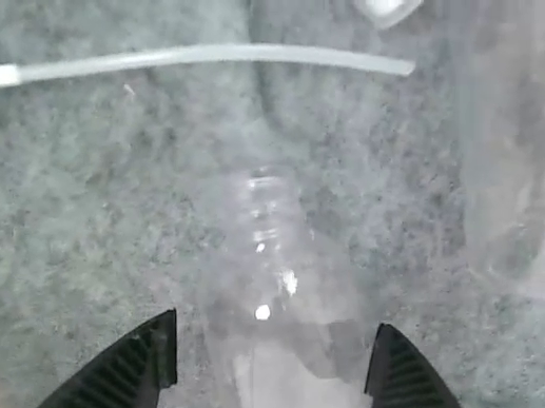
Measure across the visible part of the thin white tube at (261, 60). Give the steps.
Actual span ≈ 9.3 cm
Edges: (25, 65), (391, 58)
Span in the image = √((391 − 25)² + (65 − 58)²) = 366 px
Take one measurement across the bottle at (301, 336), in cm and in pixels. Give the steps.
Actual span ≈ 5.1 cm
Edges: (210, 355), (364, 323)
Span in the image = √((364 − 210)² + (355 − 323)²) = 157 px
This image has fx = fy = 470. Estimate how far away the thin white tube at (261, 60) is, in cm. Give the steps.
Distance from the camera = focal length × actual span ÷ span in the image = 470 × 9.3 ÷ 366 = 11.9 cm
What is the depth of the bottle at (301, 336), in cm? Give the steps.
Distance from the camera = focal length × actual span ÷ span in the image = 470 × 5.1 ÷ 157 = 15.3 cm
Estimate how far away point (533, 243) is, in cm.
14.6
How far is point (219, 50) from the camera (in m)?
0.119
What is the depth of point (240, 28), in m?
0.117
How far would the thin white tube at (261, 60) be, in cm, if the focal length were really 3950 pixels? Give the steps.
Distance from the camera = focal length × actual span ÷ span in the image = 3950 × 9.3 ÷ 366 = 100.4 cm
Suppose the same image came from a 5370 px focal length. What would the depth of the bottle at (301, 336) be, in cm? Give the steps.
Distance from the camera = focal length × actual span ÷ span in the image = 5370 × 5.1 ÷ 157 = 174.4 cm
